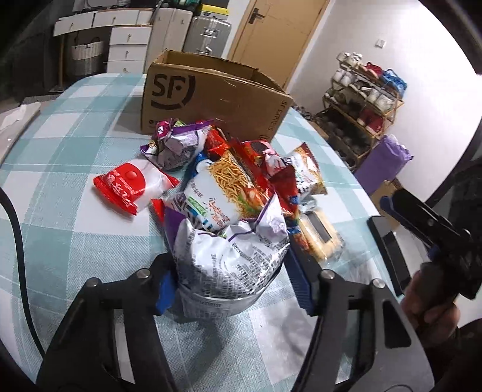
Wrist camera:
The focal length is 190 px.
which is deeper the red-and-white flat packet seen at x=129, y=187 or the spot at x=263, y=38 The spot at x=263, y=38
I'd like to know which is nearer the camera: the spot at x=339, y=162 or the spot at x=272, y=75. The spot at x=339, y=162
need distance the spot at x=129, y=62 to the red-and-white flat packet seen at x=129, y=187 1.728 m
Find out if the spot at x=252, y=73 is farther than 0.19 m from the camera
True or false? True
camera to the spot at x=264, y=302 distance pls 0.164 m
